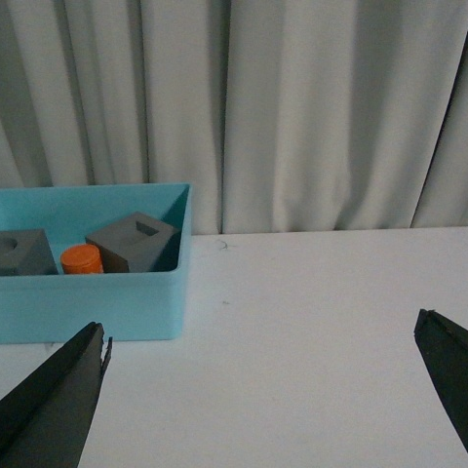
L/R offset to the orange cylinder from the tips?
1) 163 mm to the right
2) 163 mm to the left
2
What forward advance puts the fingertips level with the orange cylinder?
1) 304 mm
2) 78 mm
3) 154 mm
4) 40 mm
1
